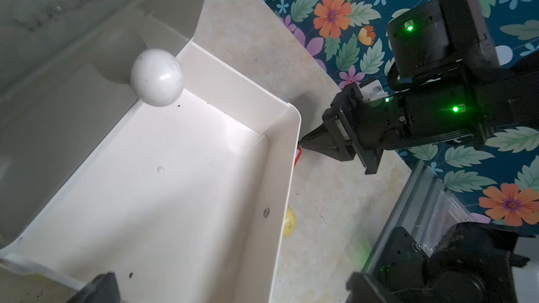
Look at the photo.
pointing at the white knob at pixel (156, 70): required horizontal and vertical move
Use m.
Left by 0.041 m, then up by 0.064 m.
From the tips of the fingers, how far forward along the approach axis is the white knob at pixel (156, 70), in m?
~0.067 m.
